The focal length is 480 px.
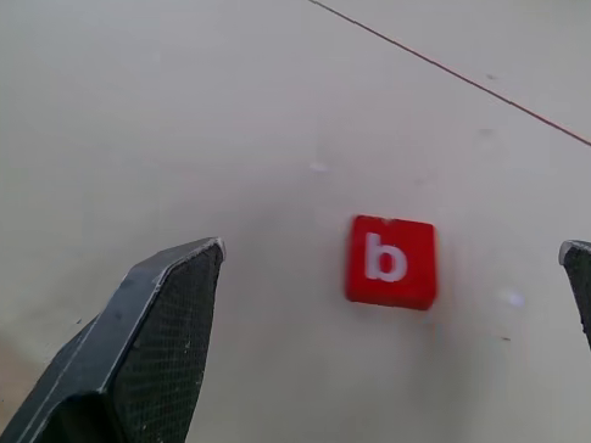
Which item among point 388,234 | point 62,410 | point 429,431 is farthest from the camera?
point 388,234

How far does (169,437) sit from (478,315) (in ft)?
0.370

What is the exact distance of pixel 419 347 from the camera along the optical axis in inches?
5.76

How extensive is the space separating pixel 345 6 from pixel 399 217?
14.3 cm

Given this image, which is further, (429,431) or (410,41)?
(410,41)

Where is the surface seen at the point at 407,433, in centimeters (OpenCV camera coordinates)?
(3.0, 5.6, 12.6)

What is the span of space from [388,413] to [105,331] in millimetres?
91

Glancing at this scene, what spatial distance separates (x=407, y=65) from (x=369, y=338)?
14.7 cm

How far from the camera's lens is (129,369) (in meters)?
0.062

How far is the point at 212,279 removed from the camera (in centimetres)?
9.9

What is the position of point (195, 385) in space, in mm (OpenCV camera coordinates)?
(-17, 28, 84)

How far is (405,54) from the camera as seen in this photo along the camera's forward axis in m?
0.239

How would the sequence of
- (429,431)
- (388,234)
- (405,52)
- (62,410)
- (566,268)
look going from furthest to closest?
(405,52)
(388,234)
(429,431)
(566,268)
(62,410)

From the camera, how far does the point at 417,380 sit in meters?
0.139

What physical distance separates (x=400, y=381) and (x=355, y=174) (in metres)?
0.081

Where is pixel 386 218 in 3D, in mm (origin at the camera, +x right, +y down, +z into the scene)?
(33, -1, 174)

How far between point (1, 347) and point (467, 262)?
149 millimetres

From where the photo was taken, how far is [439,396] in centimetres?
13.5

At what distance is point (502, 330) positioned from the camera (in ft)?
0.490

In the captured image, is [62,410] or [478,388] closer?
[62,410]

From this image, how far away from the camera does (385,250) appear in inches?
6.37

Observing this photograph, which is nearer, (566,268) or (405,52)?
(566,268)

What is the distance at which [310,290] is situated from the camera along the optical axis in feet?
0.508
